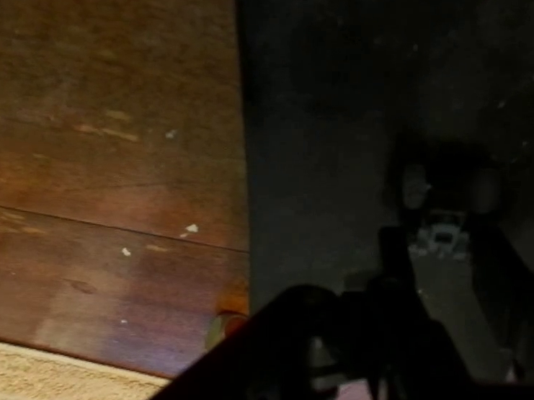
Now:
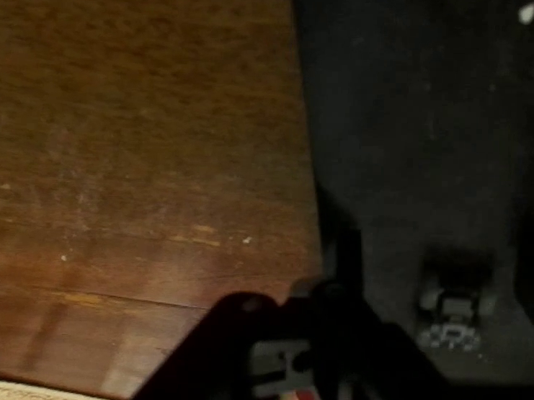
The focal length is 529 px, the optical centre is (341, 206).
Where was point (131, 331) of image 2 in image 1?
[37, 258]
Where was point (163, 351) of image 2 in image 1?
[76, 285]
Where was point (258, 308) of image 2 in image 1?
on the gripper
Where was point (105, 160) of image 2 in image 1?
out of view
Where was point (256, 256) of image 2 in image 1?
[181, 158]
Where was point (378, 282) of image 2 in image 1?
[325, 193]
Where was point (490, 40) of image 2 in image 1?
out of view
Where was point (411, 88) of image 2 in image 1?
out of view
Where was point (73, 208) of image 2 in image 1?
out of view
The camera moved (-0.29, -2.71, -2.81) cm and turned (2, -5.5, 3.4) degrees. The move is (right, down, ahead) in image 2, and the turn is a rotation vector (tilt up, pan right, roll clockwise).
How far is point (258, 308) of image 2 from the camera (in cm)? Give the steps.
Match in image 1: it moves with the camera, so can't triangulate
Depth ≈ 11.4 cm
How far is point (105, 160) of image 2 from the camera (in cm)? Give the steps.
Match in image 1: out of view, so can't triangulate
Depth ≈ 17.5 cm
